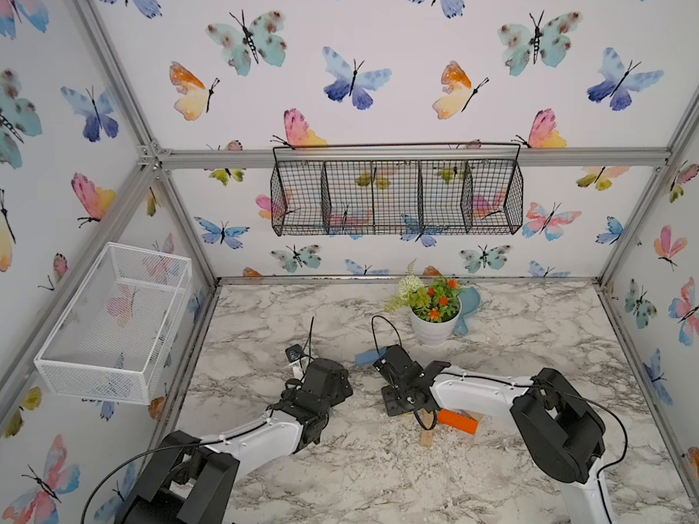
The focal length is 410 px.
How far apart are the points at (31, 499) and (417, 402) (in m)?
0.638
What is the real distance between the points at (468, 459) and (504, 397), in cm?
37.8
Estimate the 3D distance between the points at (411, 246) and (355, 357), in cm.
36.2
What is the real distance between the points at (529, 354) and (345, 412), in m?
0.496
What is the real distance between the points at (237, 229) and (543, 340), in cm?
88.6
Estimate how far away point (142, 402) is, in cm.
68.2
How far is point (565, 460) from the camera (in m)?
0.526
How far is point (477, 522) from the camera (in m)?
0.819
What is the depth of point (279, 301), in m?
1.193
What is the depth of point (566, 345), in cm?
109.5
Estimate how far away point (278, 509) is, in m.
0.833
